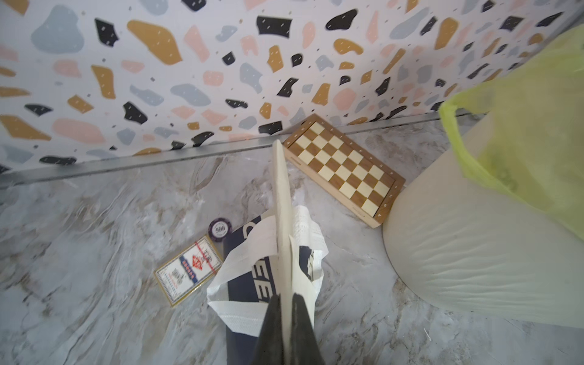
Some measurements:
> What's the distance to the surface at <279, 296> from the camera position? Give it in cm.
9.1
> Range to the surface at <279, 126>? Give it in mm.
453
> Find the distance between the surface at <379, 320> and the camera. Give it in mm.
332
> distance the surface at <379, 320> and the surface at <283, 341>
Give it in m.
0.332
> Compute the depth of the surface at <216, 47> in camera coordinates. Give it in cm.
27.4
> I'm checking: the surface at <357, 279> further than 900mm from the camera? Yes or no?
No
